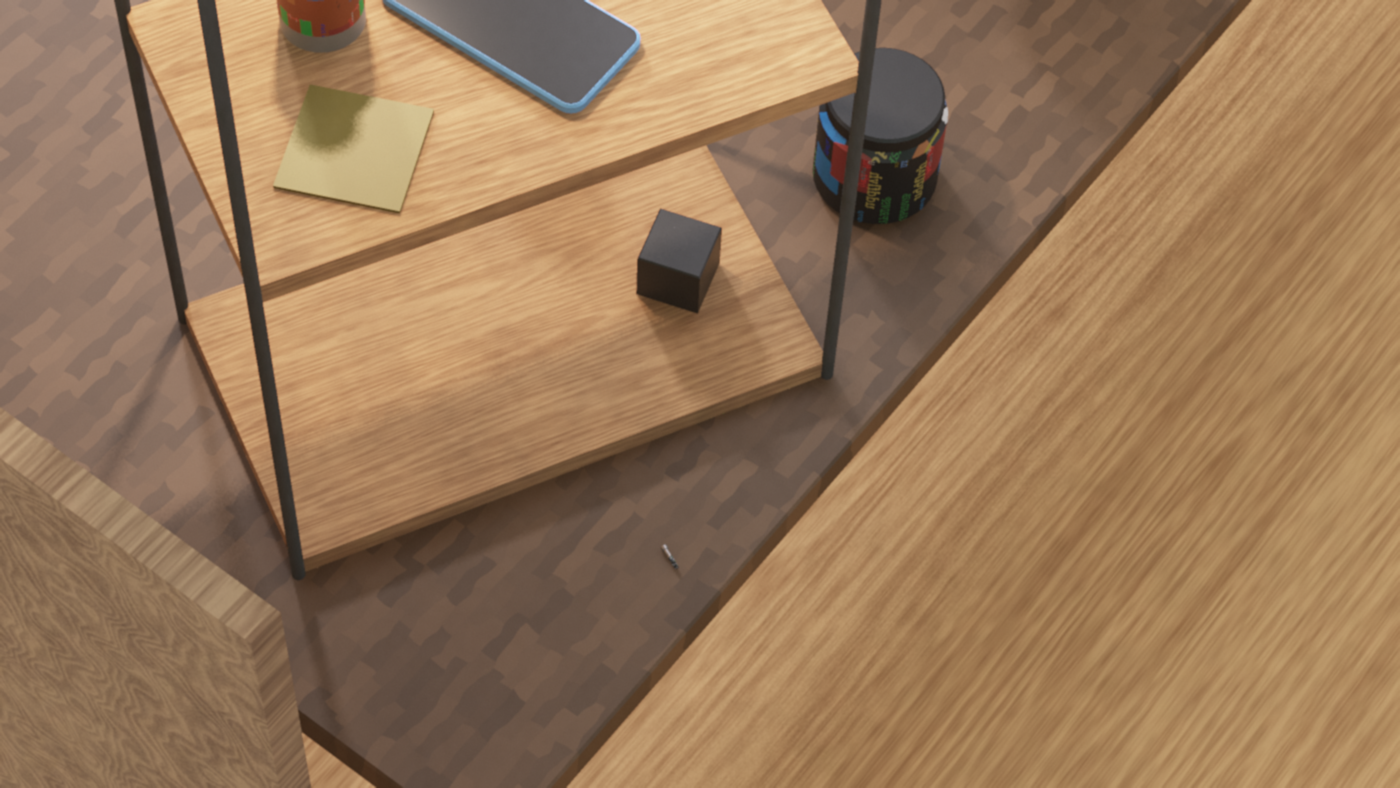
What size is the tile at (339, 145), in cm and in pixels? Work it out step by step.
Real size ≈ 7.5 cm
Edge pixels: (291, 135), (416, 161)
Apparent size = √((416 - 291)² + (161 - 135)²) = 128 px
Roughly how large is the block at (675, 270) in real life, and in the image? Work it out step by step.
Real size ≈ 6.0 cm
Edge pixels: (665, 302), (692, 218)
Apparent size = √((692 - 665)² + (302 - 218)²) = 88 px
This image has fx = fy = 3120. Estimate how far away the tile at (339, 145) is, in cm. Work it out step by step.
Depth = focal length × real size / apparent size = 3120 × 7.5 / 128 = 182.8 cm
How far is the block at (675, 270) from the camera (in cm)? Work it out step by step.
Depth = focal length × real size / apparent size = 3120 × 6.0 / 88 = 212.7 cm
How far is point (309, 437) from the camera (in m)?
2.069
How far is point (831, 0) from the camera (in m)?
2.301
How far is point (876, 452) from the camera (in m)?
3.016
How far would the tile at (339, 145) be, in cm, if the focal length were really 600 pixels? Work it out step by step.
Depth = focal length × real size / apparent size = 600 × 7.5 / 128 = 35.2 cm
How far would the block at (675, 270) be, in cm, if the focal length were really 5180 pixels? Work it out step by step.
Depth = focal length × real size / apparent size = 5180 × 6.0 / 88 = 353.2 cm
